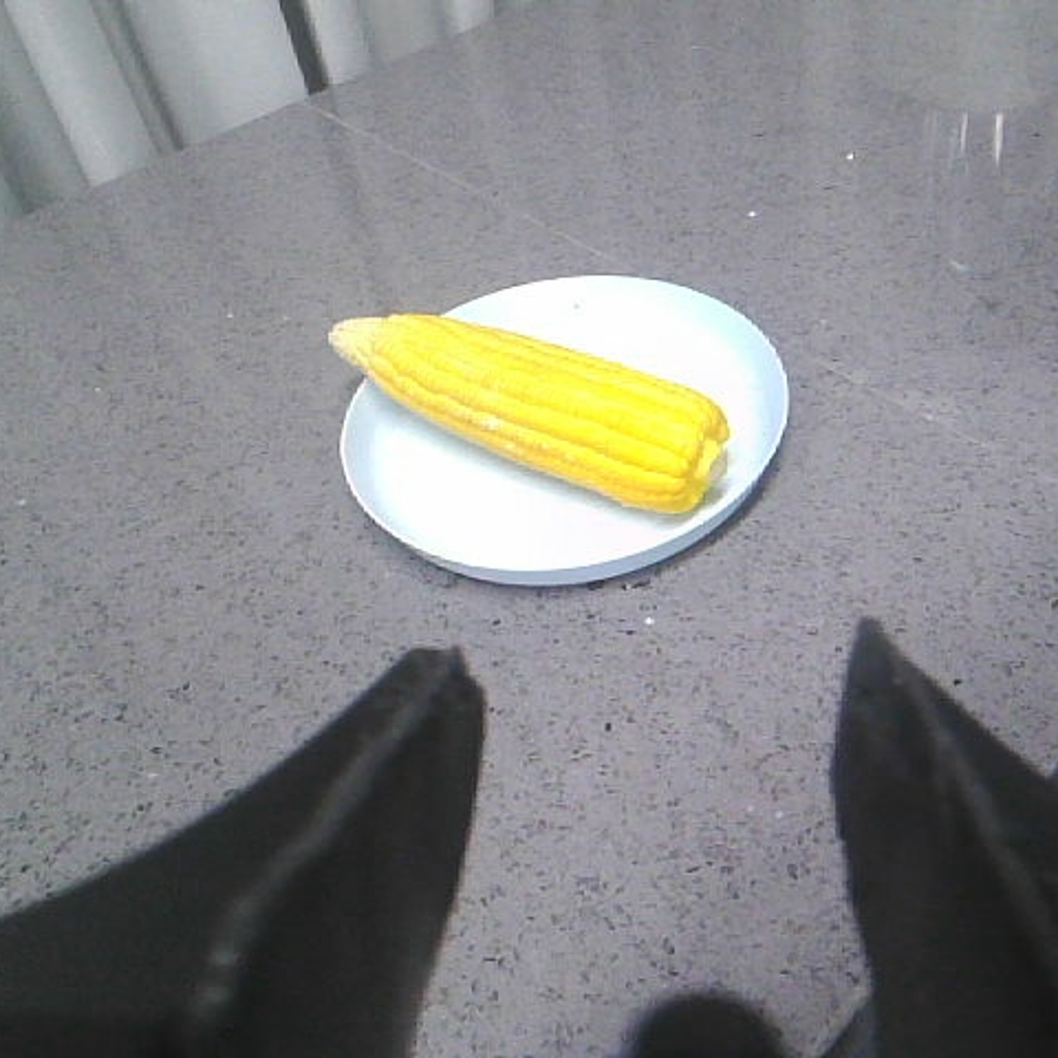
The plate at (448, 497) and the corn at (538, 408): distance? 5.7cm.
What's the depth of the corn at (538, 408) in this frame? 40.6cm.
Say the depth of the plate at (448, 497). 43.1cm.
